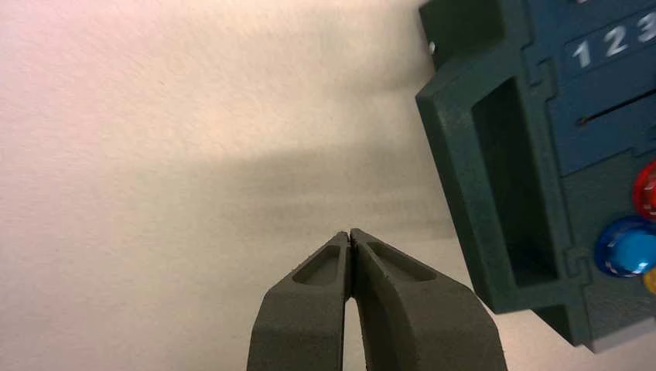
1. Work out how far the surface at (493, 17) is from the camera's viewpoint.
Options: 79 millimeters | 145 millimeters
145 millimeters
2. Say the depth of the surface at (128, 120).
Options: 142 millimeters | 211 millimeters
211 millimeters
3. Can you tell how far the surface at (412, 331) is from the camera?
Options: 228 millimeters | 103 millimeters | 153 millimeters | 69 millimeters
69 millimeters
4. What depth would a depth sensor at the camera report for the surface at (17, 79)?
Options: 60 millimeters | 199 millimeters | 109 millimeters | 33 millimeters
199 millimeters
